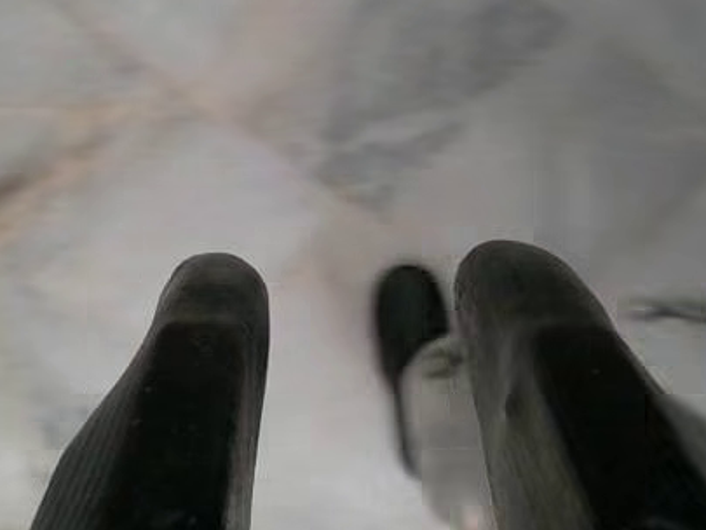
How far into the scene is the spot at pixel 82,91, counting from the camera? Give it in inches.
approx. 25.5in
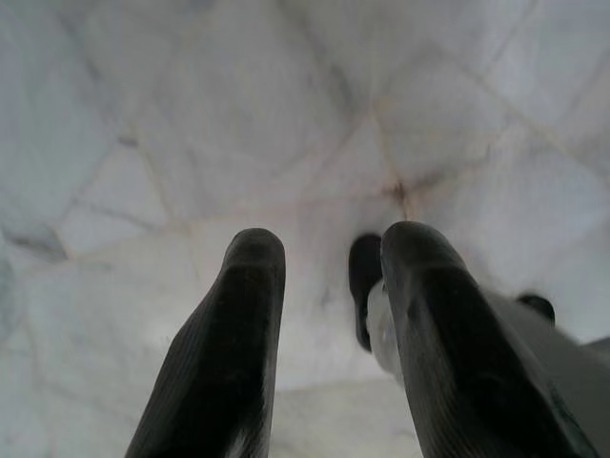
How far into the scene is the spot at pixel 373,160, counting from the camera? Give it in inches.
approx. 25.2in
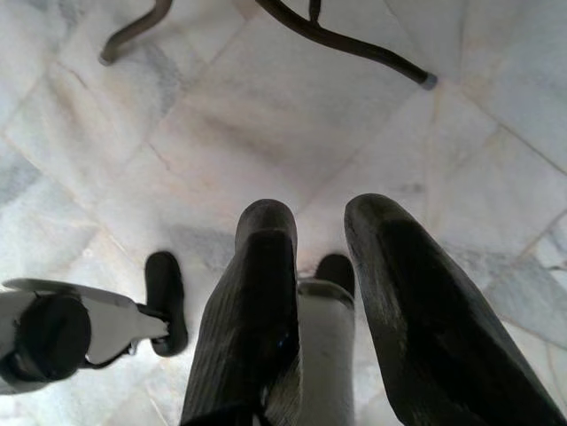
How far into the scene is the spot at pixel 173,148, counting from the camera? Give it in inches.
approx. 27.8in
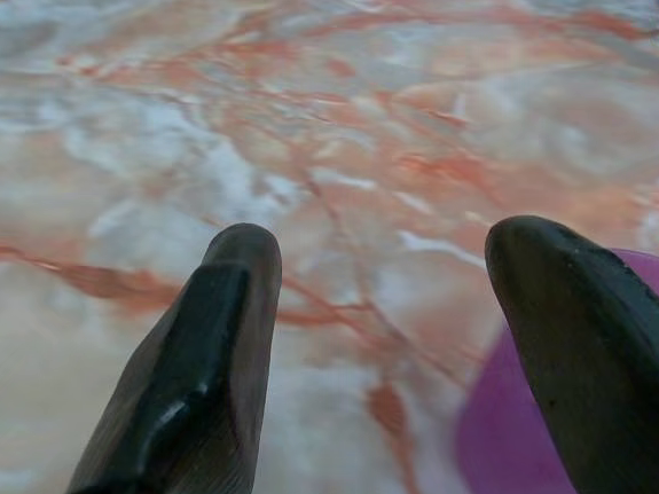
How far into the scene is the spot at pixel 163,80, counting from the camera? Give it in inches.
approx. 12.7in
